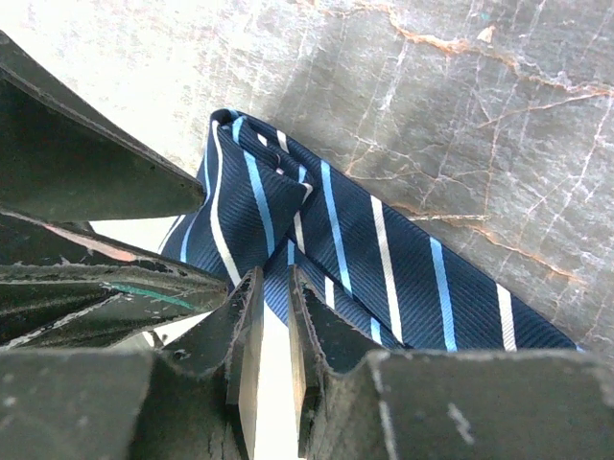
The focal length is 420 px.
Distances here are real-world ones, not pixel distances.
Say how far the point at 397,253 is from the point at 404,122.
4.6 cm
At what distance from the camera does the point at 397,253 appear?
14.8 cm
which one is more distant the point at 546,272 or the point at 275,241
the point at 275,241
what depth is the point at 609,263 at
11.8 cm
